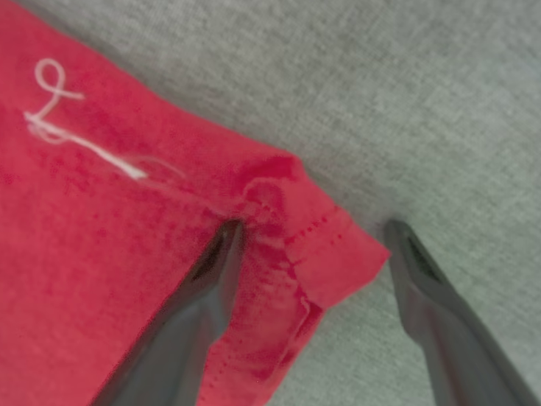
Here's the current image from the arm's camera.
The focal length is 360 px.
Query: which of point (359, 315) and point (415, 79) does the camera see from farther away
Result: point (359, 315)
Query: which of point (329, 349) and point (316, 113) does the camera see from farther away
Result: point (329, 349)
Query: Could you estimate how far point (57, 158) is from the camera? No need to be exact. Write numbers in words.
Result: nine centimetres
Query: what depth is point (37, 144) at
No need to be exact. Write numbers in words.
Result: eight centimetres
